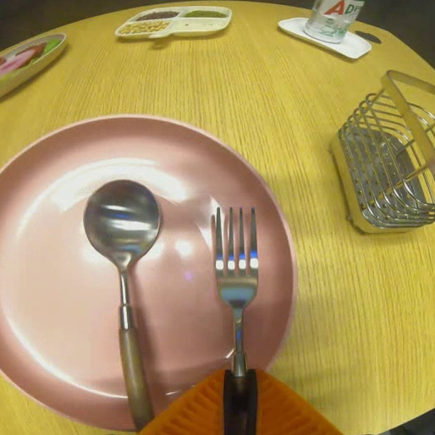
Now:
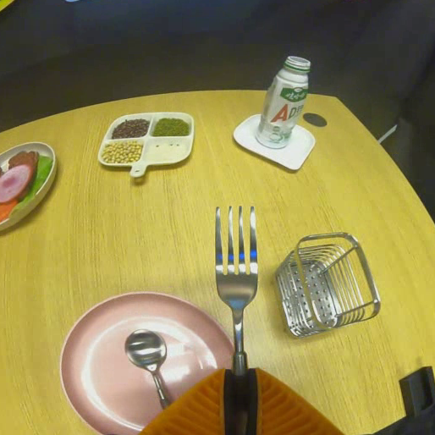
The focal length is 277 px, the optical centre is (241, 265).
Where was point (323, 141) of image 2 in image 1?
[380, 52]
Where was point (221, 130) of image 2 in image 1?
[262, 22]
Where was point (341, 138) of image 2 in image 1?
[399, 56]
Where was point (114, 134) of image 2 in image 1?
[138, 19]
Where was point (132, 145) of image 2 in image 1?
[156, 23]
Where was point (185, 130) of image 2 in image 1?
[221, 16]
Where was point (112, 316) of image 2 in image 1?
[76, 169]
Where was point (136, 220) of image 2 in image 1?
[146, 74]
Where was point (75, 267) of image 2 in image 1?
[51, 124]
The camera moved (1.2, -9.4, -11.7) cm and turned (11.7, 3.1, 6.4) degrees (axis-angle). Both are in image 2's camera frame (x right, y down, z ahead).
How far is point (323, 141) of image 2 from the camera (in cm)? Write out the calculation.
In image 1: (380, 52)
Lens distortion: too large to triangulate
Estimated depth: about 49.9 cm
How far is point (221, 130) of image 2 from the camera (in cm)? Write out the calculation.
In image 1: (262, 22)
Lens distortion: too large to triangulate
Estimated depth: about 46.9 cm
